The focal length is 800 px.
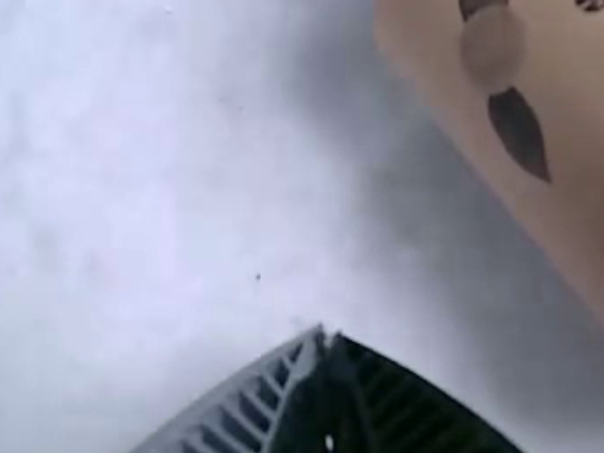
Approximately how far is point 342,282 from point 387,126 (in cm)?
3.2

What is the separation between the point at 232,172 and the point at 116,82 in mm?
34

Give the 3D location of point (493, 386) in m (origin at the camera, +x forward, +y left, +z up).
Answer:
(0.141, -0.033, -0.028)

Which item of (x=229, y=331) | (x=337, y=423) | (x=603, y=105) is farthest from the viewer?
(x=229, y=331)

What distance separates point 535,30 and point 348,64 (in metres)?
0.065

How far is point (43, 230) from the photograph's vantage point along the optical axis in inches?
6.57

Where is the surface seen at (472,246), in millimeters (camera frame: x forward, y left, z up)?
(146, -31, -4)

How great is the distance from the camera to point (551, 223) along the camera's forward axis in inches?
3.99

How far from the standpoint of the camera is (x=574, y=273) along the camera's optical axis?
10.2cm

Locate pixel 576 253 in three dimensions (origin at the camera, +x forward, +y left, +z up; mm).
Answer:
(99, -34, -3)

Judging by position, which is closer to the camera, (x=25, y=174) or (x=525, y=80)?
(x=525, y=80)

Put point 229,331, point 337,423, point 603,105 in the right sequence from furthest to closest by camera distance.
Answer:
point 229,331
point 337,423
point 603,105

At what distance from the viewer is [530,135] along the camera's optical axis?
0.100m

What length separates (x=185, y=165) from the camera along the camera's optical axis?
0.534 ft

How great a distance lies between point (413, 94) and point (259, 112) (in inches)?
1.23

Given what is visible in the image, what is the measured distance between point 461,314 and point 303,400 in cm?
3.9

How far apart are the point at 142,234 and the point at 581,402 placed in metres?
0.088

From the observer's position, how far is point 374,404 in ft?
0.382

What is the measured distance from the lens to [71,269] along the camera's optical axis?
0.536 ft

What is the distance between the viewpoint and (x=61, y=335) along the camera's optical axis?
16.1 centimetres

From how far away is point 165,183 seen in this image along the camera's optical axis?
0.535 feet

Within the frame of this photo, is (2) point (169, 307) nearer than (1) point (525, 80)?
No
